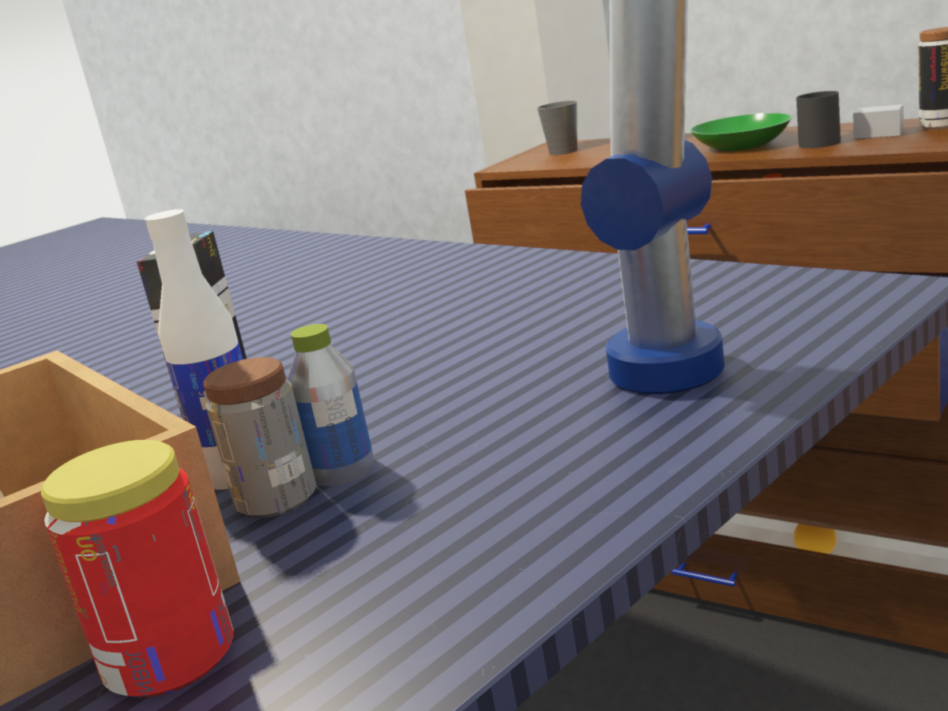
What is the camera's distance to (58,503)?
0.553m

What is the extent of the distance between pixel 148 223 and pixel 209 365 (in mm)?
121

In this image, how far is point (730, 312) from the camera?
104.2 cm

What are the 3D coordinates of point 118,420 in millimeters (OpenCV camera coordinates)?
(-267, 49, 756)

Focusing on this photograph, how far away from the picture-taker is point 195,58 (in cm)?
515.8

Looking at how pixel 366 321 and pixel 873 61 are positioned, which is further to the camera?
pixel 873 61

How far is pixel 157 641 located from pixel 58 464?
1.230ft

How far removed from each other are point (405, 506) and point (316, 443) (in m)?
0.097

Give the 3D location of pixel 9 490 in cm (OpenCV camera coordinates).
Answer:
(-40.4, 11.8, 87.3)

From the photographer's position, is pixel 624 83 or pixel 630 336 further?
pixel 630 336

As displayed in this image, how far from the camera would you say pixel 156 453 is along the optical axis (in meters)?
0.590

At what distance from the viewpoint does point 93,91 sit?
5721mm

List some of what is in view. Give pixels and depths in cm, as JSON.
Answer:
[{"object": "jar", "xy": [259, 437], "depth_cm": 75.7}]

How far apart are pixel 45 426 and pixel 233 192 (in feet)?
15.372

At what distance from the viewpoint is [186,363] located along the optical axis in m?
0.809

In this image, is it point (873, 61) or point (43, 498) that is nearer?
point (43, 498)

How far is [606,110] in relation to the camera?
377.6cm

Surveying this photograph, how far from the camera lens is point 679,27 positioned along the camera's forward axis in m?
0.786
